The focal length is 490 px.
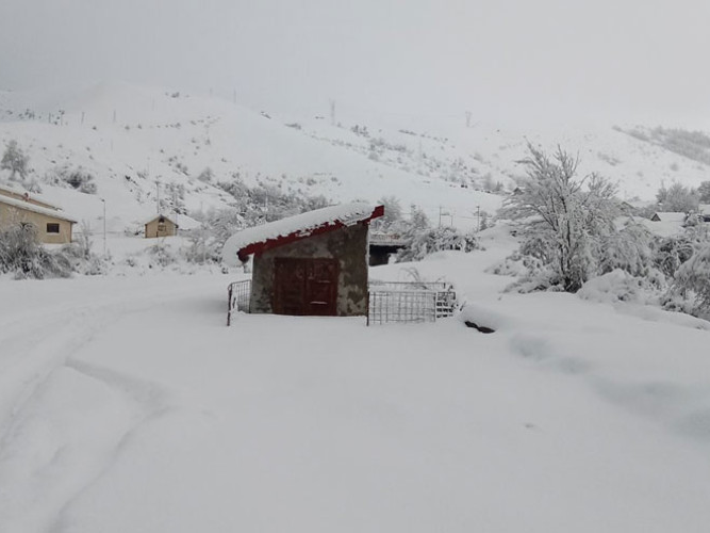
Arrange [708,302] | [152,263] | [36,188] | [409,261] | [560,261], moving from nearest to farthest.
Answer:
[708,302]
[560,261]
[152,263]
[409,261]
[36,188]

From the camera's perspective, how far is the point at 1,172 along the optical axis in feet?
175

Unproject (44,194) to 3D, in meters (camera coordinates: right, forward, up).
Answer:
(-32.87, 51.85, 7.59)

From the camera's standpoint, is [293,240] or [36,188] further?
[36,188]

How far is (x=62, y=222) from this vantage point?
41.3 m

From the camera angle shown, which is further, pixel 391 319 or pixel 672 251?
pixel 672 251

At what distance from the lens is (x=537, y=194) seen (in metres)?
18.4

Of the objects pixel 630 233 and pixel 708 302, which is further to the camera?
pixel 630 233

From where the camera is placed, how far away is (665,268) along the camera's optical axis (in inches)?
862

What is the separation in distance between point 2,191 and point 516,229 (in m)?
44.6

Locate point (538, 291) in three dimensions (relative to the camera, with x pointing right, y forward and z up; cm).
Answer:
(667, 1796, -92)

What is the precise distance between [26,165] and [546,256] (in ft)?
195

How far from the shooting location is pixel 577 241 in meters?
17.4

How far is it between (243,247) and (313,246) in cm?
216

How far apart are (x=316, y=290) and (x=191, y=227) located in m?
39.2

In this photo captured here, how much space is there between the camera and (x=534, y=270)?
66.4 feet

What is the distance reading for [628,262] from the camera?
57.9ft

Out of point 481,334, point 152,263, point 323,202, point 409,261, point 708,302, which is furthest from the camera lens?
point 323,202

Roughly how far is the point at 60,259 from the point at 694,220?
48.5 metres

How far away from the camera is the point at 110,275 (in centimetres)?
2814

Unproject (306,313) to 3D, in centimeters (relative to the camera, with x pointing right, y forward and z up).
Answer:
(-154, 1535, -148)

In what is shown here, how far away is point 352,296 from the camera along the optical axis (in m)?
15.4

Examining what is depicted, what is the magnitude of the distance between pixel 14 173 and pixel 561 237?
58.7 metres
